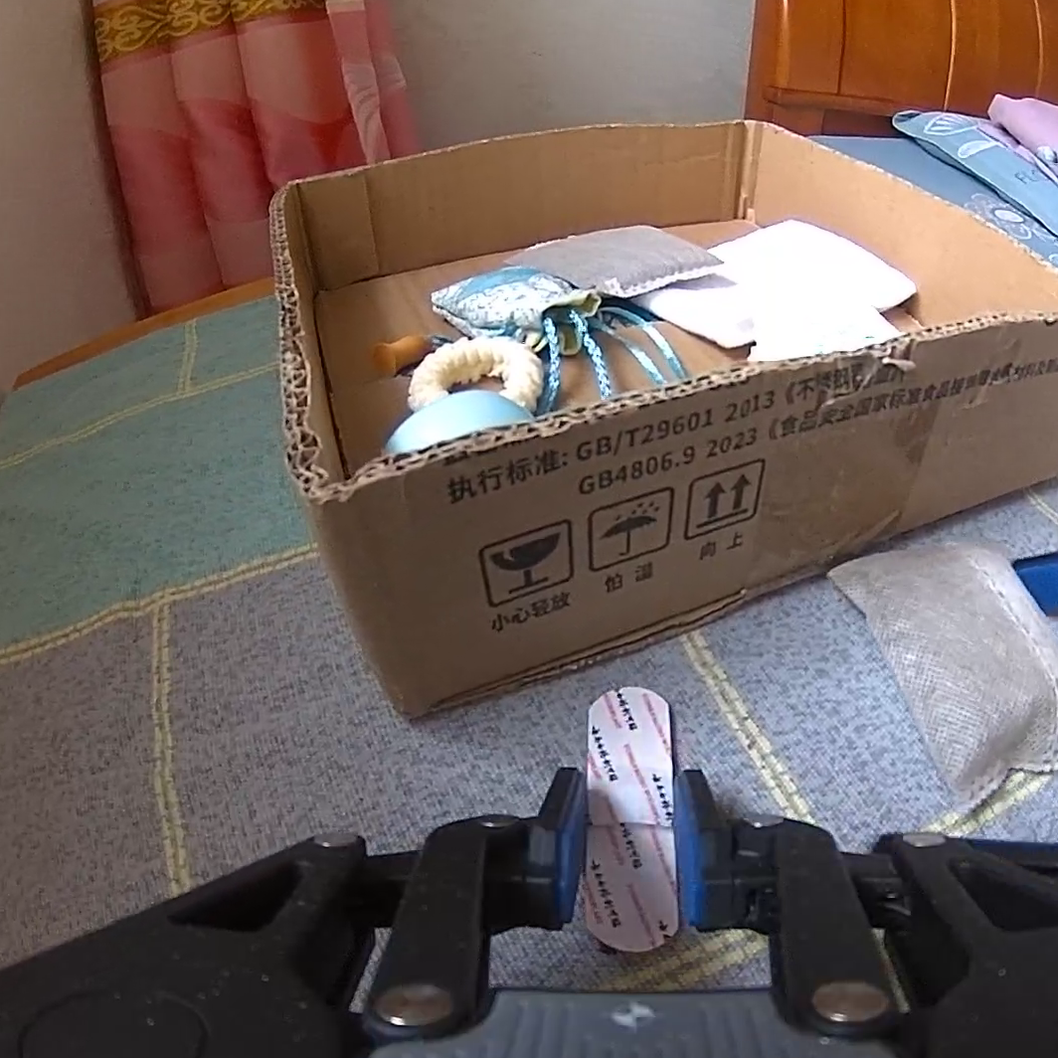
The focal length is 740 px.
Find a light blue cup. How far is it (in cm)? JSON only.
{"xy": [466, 408], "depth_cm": 16.8}
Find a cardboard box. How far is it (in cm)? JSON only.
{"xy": [510, 556], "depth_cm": 15.1}
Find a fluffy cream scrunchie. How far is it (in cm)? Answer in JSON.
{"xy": [471, 358], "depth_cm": 23.3}
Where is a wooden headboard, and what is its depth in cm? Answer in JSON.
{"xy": [864, 31], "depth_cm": 87.6}
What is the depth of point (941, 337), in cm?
16.0
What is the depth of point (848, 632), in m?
0.204
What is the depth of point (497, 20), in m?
0.844
